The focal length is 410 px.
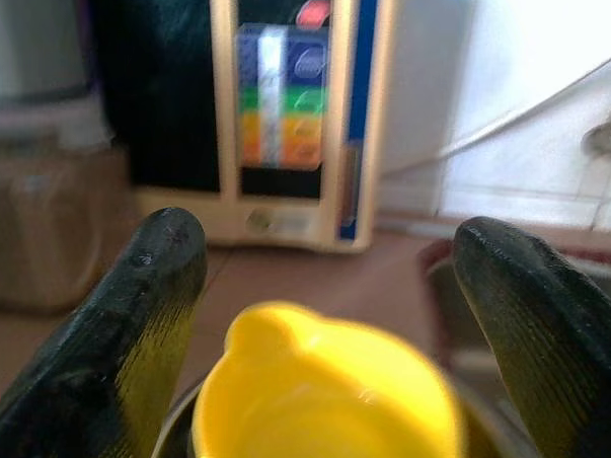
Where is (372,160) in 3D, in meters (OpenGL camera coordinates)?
(0.055, 0.056, -0.334)

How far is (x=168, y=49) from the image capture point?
0.31 meters

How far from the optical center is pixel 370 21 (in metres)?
0.29

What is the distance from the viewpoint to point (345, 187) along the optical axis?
0.34m

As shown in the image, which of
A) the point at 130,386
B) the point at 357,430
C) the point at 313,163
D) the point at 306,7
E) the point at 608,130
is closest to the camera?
the point at 130,386

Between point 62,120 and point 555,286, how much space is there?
29.8 centimetres

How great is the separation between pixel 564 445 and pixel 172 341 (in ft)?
0.23

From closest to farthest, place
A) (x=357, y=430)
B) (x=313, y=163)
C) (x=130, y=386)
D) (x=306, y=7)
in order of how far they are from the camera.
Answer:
(x=130, y=386) < (x=357, y=430) < (x=306, y=7) < (x=313, y=163)

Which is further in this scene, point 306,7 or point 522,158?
point 522,158

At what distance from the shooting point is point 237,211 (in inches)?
13.97

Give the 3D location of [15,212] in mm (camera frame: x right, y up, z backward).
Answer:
(-180, 10, -255)

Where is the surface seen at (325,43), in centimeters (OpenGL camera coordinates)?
(1.5, 13.7, -29.6)

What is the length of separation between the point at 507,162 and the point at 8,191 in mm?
481

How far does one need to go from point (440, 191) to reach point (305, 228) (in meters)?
0.22

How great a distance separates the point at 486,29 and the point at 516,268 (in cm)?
44.4

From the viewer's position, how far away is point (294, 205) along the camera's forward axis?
13.78 inches

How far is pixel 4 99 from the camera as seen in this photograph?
0.26 meters

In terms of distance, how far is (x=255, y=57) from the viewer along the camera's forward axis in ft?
0.99

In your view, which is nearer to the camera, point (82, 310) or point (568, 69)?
point (82, 310)

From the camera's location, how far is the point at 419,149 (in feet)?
1.57

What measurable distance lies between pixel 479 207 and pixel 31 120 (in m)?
0.46

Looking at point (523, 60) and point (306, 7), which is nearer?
point (306, 7)

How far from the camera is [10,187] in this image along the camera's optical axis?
24.9cm
